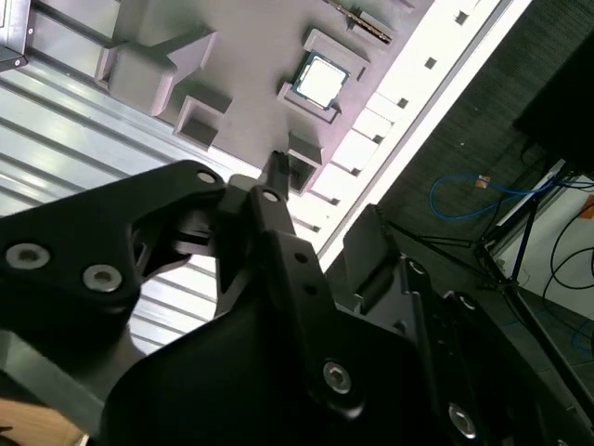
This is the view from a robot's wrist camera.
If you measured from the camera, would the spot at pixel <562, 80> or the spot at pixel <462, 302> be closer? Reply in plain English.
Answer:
Between the spot at pixel <562, 80> and the spot at pixel <462, 302>, the one that comes first in depth is the spot at pixel <462, 302>.
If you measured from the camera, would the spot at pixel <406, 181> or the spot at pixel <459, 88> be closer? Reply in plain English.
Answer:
Between the spot at pixel <406, 181> and the spot at pixel <459, 88>, the one that comes first in depth is the spot at pixel <459, 88>.
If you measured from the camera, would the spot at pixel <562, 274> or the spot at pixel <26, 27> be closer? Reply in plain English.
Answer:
Between the spot at pixel <562, 274> and the spot at pixel <26, 27>, the one that comes first in depth is the spot at pixel <26, 27>.
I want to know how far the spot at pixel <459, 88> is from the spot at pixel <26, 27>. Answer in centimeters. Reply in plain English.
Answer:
distance from the spot at pixel <459, 88> to the spot at pixel <26, 27> is roughly 37.6 centimeters
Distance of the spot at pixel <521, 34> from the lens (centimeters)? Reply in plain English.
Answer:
Measured from the camera, the spot at pixel <521, 34> is 105.2 centimeters away.
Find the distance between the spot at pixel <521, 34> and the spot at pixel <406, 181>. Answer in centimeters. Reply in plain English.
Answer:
The Euclidean distance from the spot at pixel <521, 34> to the spot at pixel <406, 181> measures 54.3 centimeters.
